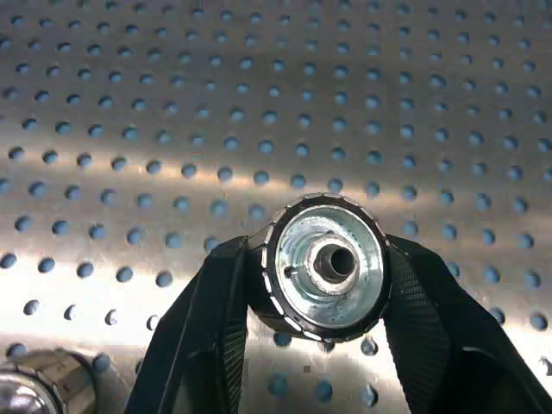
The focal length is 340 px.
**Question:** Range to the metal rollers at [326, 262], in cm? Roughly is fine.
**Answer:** Roughly 9 centimeters from the viewpoint.

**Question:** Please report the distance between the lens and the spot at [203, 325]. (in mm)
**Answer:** Estimated at 65 millimeters.

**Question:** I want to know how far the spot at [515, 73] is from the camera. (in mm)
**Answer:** It's roughly 182 millimeters from the lens.

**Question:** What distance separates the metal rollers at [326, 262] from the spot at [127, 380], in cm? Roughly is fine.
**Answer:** Estimated: 9 centimeters.

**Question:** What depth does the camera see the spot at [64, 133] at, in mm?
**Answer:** Looks like 163 millimeters.

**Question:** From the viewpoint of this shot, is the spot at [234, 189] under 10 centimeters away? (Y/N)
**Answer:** N.

